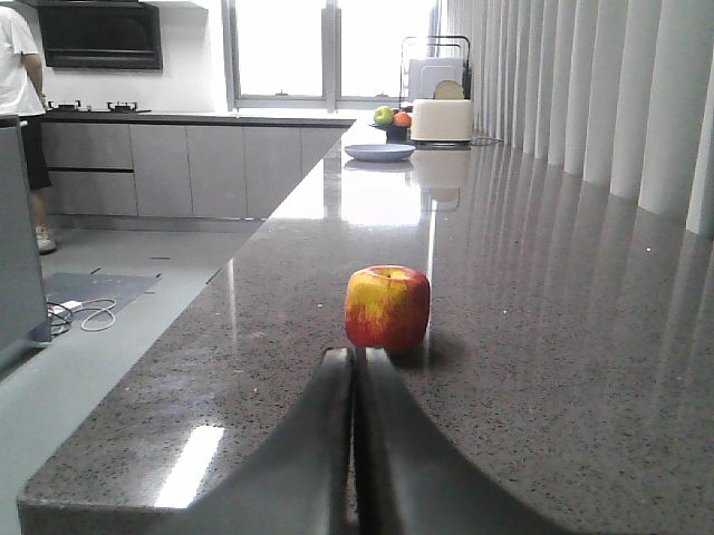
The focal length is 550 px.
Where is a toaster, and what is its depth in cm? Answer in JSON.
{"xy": [440, 118], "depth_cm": 209.4}
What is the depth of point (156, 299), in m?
2.99
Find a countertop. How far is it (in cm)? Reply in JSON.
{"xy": [536, 369], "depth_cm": 41.6}
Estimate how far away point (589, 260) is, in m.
0.68
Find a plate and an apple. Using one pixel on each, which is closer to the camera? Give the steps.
Plate: at (379, 153), depth: about 161.1 cm
Apple: at (388, 309), depth: about 40.9 cm
Compare the depths: 40.9 < 161.1
Closer: apple
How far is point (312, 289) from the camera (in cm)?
57.6
